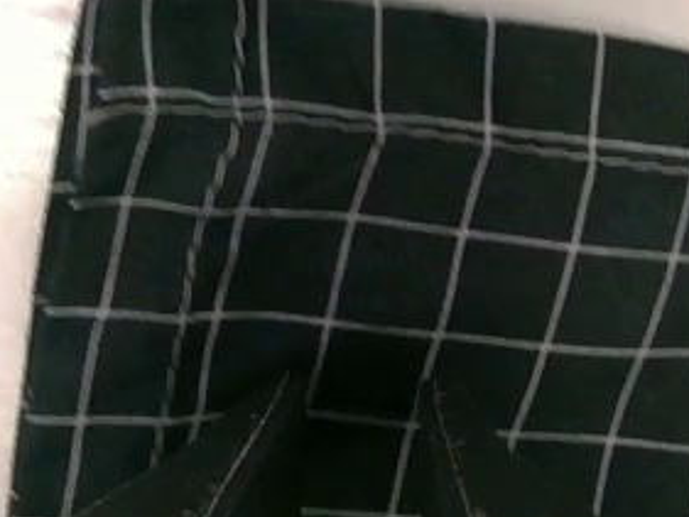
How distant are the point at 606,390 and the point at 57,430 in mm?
86

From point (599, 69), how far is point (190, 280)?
2.71 inches

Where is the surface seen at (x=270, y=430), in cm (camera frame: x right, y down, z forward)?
(-0.9, 2.2, 12.0)

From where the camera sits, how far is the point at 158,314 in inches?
5.57

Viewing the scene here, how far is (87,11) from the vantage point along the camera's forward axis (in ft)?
0.44

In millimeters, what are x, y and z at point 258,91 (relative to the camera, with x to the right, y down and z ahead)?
(-12, -24, 138)

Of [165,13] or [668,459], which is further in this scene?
[668,459]

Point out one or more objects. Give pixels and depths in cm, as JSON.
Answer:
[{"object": "flat cloth", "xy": [653, 248], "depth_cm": 15.1}]

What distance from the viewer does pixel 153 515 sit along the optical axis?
8.9cm

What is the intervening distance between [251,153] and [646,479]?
0.279ft

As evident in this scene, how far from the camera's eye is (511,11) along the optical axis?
0.14m

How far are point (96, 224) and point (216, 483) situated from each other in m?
0.05

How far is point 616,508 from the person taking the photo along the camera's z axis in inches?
6.23

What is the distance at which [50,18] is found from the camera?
0.14m

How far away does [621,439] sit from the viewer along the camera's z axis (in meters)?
0.16

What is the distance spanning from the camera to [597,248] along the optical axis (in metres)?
0.15
